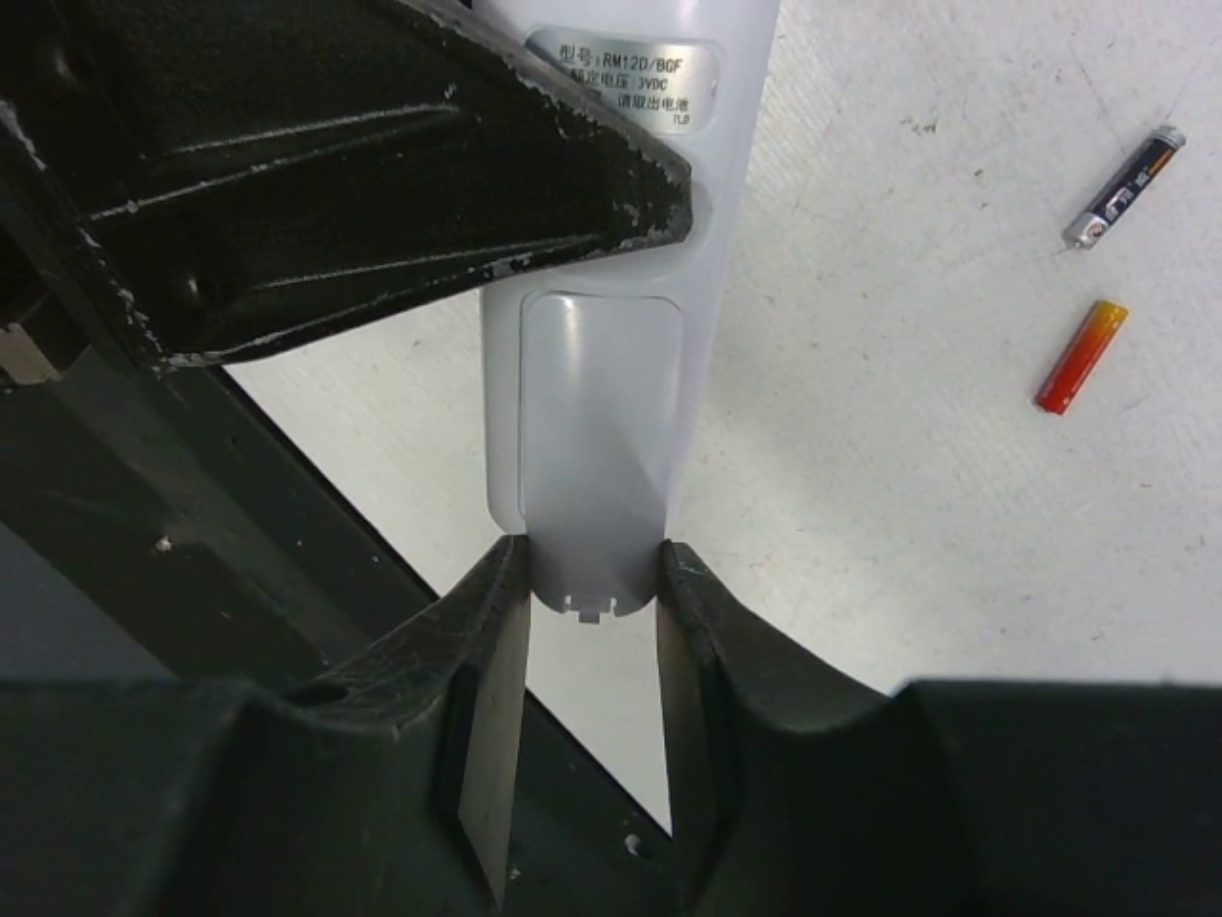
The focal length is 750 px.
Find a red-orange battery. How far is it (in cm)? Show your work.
Pixel: (1104, 319)
Endpoints: (1047, 409), (1114, 305)
Apparent size = √((1114 − 1047)² + (409 − 305)²) = 124 px
True size ≈ 4.2 cm
Distance = focal length × true size / apparent size = 750 × 4.2 / 124 = 25.4 cm
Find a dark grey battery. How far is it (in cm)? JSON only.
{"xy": [1117, 195], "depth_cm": 25.0}
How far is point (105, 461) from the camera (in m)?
0.325
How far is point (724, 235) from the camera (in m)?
0.124
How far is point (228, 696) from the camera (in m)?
0.033
